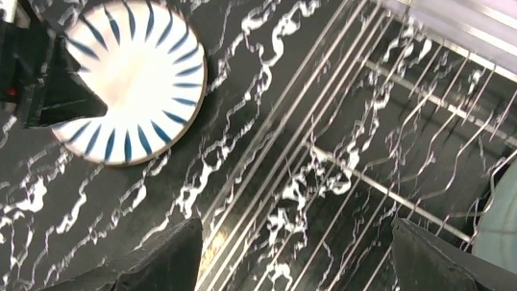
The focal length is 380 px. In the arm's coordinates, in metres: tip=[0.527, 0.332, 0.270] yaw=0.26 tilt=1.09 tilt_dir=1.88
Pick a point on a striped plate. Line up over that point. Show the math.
Striped plate: at (138, 55)
Going straight down, the gripper lands at: (322, 247)
Offset right in the picture ≈ -0.215 m
Offset up in the picture ≈ 0.228 m
Picture right, in the arm's axes = (cos(yaw), sin(yaw)) = (cos(0.26), sin(0.26)) = (0.966, 0.257)
Picture up, in the arm's axes = (-sin(yaw), cos(yaw)) = (-0.257, 0.966)
Move = offset right × picture right + offset up × picture up = -0.215 × (0.966, 0.257) + 0.228 × (-0.257, 0.966) = (-0.266, 0.165) m
Goal = tip + move = (0.527, 0.332) + (-0.266, 0.165) = (0.261, 0.497) m
Distance to move = √((-0.266)² + 0.165²) = 0.313 m
Lined up before the move (within 0.02 m)? 0.313 ≥ 0.02, so no
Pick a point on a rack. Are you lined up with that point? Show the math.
Rack: at (455, 91)
Going straight down, the gripper lands at: (322, 247)
Offset right in the picture ≈ 0.148 m
Offset up in the picture ≈ 0.166 m
Picture right, in the arm's axes = (cos(yaw), sin(yaw)) = (cos(0.26), sin(0.26)) = (0.966, 0.257)
Picture up, in the arm's axes = (-sin(yaw), cos(yaw)) = (-0.257, 0.966)
Move = offset right × picture right + offset up × picture up = 0.148 × (0.966, 0.257) + 0.166 × (-0.257, 0.966) = (0.100, 0.198) m
Goal = tip + move = (0.527, 0.332) + (0.100, 0.198) = (0.627, 0.530) m
Distance to move = √(0.100² + 0.198²) = 0.222 m
Lined up (within 0.02 m)? 0.222 ≥ 0.02, so no
